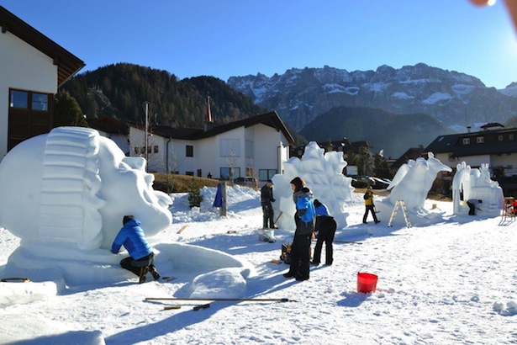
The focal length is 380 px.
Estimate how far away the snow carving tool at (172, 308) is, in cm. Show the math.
Opposite edges: (163, 308), (181, 307)
Physical size parallel to the image plane: about 22.6 cm
Size in pixels = sqrt((181 - 163)^2 + (308 - 307)^2) = 18 px
Distance = focal length * physical size / size in pixels = 380 * 22.6 / 18 = 477.1 cm
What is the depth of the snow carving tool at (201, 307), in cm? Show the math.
Opposite edges: (192, 309), (210, 305)
Physical size parallel to the image plane: about 23.2 cm
Size in pixels = sqrt((210 - 192)^2 + (309 - 305)^2) = 18 px
Distance = focal length * physical size / size in pixels = 380 * 23.2 / 18 = 489.8 cm
